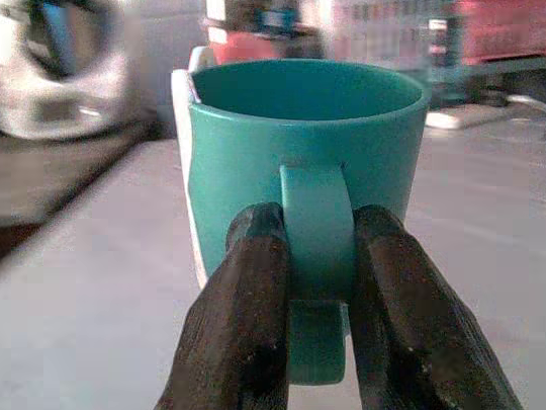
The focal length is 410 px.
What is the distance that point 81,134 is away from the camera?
2.646ft

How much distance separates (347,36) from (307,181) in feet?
2.316

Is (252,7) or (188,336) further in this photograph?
(252,7)

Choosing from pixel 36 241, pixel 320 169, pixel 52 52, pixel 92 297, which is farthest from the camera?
pixel 52 52

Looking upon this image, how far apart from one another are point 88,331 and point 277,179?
21.4 cm

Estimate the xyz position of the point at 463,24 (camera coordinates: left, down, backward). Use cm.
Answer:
(-33.1, -31.3, -70.1)

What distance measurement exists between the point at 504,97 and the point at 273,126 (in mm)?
730

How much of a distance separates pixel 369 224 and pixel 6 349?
0.260 m

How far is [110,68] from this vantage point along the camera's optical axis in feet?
2.752

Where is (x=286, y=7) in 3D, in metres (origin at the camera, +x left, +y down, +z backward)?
(-0.029, -0.439, -0.896)

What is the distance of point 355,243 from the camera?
0.080 metres

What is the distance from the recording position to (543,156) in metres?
0.496

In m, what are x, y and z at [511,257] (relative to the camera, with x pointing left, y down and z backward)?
(-0.172, 0.038, -0.295)

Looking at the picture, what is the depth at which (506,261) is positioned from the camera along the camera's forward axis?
29.0 cm

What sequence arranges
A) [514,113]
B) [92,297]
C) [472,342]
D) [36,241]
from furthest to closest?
[514,113] > [36,241] > [92,297] > [472,342]

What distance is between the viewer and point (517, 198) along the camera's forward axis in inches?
15.32

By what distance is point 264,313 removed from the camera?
0.204ft

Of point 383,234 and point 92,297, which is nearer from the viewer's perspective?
point 383,234

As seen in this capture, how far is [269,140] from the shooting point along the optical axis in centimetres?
9.4

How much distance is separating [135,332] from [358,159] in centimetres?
20.6

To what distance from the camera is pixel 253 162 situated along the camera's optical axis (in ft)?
0.324

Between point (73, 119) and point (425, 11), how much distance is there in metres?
0.700

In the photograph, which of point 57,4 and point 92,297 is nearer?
point 92,297
